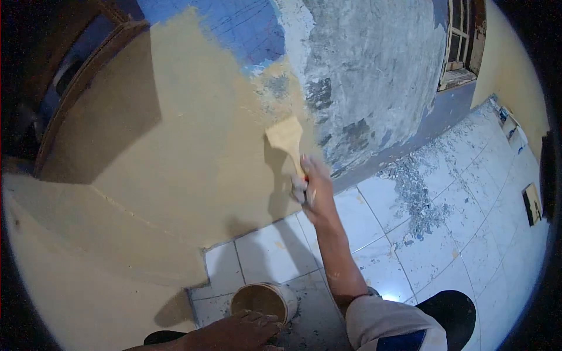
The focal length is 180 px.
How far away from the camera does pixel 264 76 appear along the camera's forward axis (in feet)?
0.952

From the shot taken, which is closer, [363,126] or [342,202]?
[363,126]

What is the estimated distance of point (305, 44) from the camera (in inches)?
10.11

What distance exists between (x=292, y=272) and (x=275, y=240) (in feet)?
0.501

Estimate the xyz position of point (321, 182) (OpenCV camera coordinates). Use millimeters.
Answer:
(72, 9, 298)

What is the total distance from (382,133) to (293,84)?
39.6 centimetres

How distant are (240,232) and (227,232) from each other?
60mm

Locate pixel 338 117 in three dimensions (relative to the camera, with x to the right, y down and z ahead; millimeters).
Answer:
(151, -153, 423)

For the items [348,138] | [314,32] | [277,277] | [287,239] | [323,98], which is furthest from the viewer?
[287,239]

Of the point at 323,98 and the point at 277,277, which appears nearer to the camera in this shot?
the point at 323,98

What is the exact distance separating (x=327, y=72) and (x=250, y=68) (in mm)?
157

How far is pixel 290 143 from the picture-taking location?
14.18 inches

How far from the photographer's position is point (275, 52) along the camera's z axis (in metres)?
0.257

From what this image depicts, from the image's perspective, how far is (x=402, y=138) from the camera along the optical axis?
24.09 inches

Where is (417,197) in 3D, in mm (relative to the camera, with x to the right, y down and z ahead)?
(610, 91, 618)

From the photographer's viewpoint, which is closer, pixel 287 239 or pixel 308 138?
pixel 308 138

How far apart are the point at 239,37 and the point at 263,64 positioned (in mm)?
70

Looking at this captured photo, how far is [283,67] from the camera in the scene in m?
0.286

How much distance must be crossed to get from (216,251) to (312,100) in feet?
2.386

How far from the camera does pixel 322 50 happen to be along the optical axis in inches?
10.69

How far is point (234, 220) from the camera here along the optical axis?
672 mm

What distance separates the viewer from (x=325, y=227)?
0.305 meters

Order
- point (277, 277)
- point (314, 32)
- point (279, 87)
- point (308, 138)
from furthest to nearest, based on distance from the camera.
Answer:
point (277, 277)
point (308, 138)
point (279, 87)
point (314, 32)
